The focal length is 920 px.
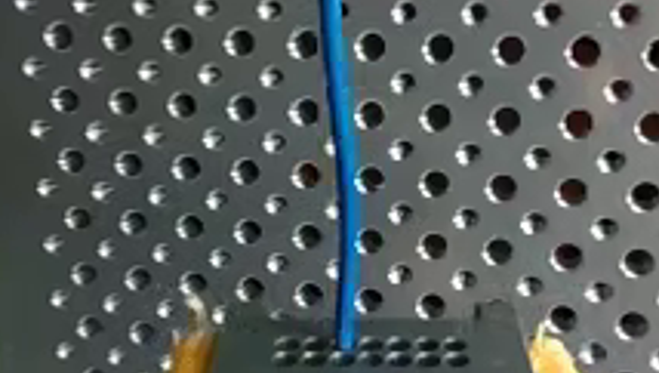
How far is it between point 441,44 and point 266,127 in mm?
59

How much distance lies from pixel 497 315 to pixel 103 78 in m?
0.203

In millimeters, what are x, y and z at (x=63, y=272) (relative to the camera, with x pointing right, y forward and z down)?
(-91, 321, 30)

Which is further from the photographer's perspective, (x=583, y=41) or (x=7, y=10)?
(x=7, y=10)

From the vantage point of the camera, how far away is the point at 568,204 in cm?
26.9

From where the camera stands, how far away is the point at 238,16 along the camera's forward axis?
279 mm

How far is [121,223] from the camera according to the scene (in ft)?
1.014

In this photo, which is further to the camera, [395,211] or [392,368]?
[395,211]

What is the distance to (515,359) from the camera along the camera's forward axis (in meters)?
0.115

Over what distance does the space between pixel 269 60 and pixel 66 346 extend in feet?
0.433

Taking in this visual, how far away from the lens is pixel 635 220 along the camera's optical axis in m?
0.263

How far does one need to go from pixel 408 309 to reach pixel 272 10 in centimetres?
10.1

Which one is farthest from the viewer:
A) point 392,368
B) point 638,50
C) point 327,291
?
point 327,291

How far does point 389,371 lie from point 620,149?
167 millimetres

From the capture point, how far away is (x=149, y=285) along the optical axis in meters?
0.313

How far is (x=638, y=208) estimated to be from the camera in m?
0.263

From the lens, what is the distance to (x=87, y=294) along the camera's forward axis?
0.320 metres

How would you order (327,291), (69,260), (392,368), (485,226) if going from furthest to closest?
(69,260)
(327,291)
(485,226)
(392,368)

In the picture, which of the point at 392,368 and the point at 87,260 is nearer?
the point at 392,368

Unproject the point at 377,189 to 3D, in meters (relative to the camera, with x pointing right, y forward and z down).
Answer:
(0.015, 0.282, 0.001)

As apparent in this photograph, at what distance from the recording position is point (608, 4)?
25.0 cm

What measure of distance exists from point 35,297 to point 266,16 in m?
0.132

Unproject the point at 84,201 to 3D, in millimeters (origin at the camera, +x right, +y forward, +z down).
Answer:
(-81, 310, 5)
